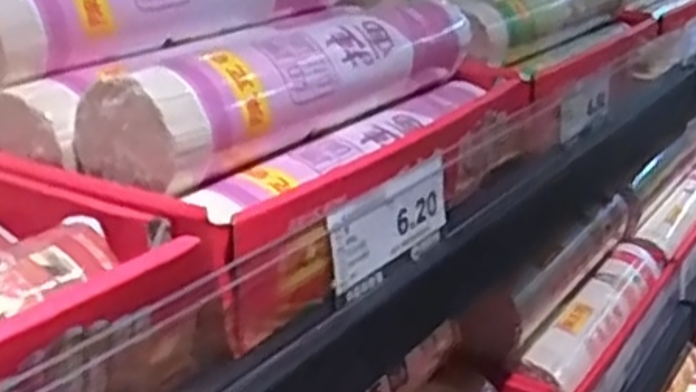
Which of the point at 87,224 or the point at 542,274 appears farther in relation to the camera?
the point at 542,274

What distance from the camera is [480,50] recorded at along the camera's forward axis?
50.7 centimetres

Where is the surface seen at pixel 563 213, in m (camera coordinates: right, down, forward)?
(0.170, 0.014, 0.696)

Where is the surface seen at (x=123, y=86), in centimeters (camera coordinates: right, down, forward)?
(-7.7, -3.8, 31.1)

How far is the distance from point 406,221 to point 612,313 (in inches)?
14.68

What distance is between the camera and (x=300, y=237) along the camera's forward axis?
321 millimetres

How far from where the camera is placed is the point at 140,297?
268 millimetres

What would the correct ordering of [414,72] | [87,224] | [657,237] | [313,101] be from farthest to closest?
[657,237], [414,72], [313,101], [87,224]

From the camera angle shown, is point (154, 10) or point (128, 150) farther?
point (154, 10)

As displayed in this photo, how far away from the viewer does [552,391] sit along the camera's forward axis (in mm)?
595

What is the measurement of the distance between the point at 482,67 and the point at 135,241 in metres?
0.268

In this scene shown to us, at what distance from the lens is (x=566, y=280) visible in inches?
27.39

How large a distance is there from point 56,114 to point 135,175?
41 millimetres

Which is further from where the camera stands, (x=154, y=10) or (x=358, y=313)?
(x=154, y=10)

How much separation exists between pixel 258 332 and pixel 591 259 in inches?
18.75

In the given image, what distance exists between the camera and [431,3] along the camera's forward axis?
0.477 m

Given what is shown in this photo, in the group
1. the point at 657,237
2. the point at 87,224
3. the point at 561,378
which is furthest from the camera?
the point at 657,237

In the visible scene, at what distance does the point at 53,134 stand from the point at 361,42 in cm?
14.6

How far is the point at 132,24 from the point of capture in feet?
1.270

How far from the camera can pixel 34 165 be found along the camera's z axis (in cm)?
33.0

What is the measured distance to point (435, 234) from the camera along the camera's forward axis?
404 mm

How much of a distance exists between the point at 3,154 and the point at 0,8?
5.5 cm

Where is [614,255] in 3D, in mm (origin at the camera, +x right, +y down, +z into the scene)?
(232, 52, 764)
